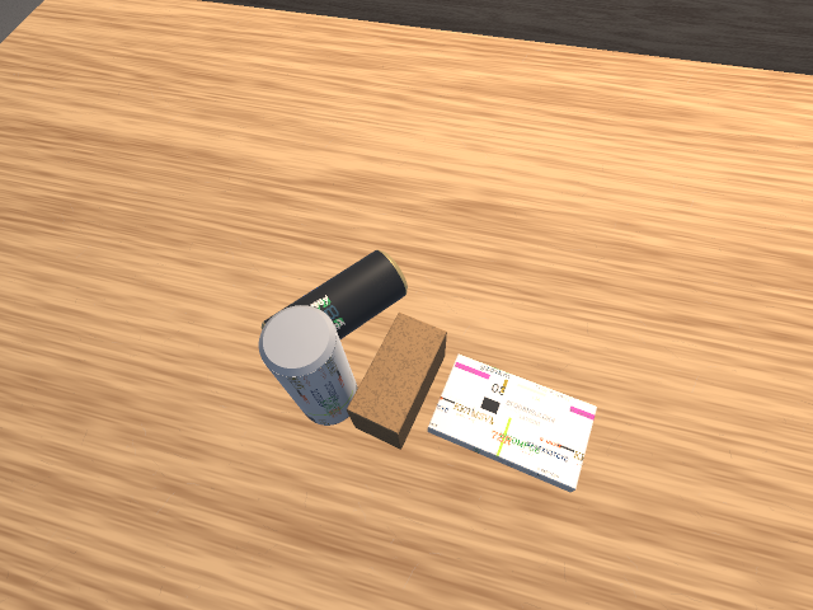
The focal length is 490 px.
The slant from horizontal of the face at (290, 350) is 0°.
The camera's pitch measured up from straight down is 28°.
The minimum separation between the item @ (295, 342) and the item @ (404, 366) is 7 millimeters.
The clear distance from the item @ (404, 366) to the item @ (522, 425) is 12 millimeters.
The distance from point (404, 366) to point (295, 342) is 104 millimeters.
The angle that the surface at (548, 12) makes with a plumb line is 0°.
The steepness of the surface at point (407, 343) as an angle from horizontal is 0°.
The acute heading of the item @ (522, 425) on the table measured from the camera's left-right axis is 23°.
